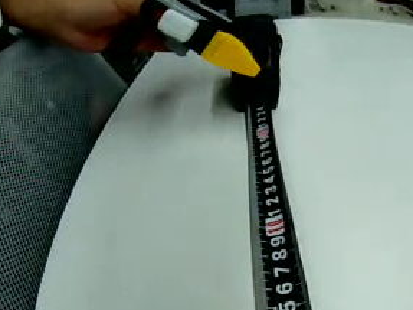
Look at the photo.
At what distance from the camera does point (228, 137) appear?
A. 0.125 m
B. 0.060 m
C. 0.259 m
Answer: C
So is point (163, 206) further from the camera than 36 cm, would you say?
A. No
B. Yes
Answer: A
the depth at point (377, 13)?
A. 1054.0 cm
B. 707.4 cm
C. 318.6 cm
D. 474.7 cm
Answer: C
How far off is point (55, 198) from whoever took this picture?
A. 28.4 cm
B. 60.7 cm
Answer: A
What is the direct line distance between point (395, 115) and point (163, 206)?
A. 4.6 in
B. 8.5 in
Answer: B
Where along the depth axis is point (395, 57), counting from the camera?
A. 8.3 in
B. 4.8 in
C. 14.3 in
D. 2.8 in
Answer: C
